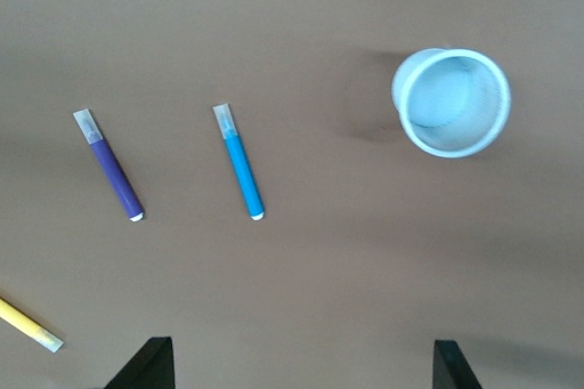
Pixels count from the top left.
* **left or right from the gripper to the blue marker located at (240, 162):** Left.
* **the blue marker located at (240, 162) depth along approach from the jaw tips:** 32 centimeters.
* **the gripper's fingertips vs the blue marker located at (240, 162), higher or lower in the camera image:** Lower.
